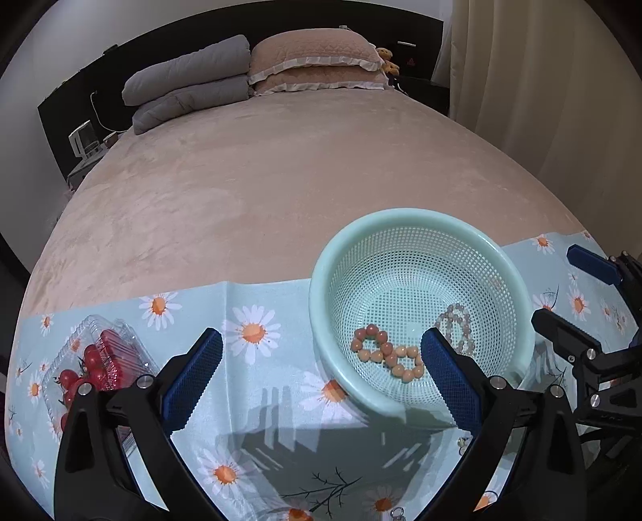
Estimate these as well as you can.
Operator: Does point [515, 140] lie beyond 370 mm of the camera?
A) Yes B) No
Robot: A
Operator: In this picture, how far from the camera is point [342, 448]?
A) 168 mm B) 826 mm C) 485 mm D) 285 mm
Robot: A
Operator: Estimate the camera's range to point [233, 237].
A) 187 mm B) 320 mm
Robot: B
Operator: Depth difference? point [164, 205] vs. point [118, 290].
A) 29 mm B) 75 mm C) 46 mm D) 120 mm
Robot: D
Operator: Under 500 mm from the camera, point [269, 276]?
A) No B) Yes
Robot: B
